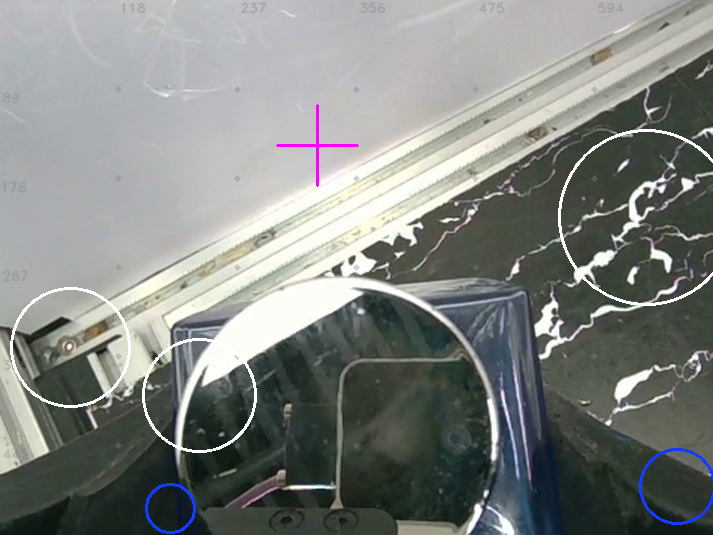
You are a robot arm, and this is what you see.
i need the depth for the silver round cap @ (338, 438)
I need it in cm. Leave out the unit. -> 10
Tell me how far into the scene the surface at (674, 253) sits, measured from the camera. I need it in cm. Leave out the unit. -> 38
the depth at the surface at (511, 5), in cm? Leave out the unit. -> 36
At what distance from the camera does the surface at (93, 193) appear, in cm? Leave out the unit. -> 33
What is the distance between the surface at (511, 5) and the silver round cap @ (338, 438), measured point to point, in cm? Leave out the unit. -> 33
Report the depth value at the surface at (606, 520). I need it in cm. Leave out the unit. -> 8
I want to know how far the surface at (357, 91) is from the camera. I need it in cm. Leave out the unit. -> 37
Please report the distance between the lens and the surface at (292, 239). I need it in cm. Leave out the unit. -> 41
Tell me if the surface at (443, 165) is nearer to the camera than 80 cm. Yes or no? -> yes
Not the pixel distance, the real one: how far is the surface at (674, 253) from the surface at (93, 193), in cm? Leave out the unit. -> 33
